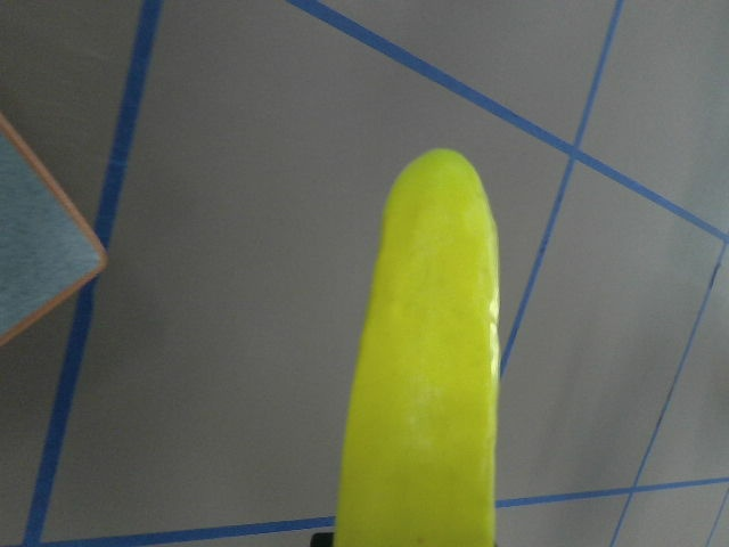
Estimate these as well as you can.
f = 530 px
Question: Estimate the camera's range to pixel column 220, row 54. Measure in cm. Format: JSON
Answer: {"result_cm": 33.1}

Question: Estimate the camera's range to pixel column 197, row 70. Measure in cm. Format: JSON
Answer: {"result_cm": 32.7}

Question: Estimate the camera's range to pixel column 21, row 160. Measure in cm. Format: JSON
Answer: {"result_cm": 24.3}

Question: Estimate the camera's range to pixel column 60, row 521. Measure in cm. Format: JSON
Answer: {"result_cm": 35.2}

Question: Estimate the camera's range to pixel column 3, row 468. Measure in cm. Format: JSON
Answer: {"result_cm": 32.5}

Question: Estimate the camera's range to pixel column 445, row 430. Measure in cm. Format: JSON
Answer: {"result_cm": 13.6}

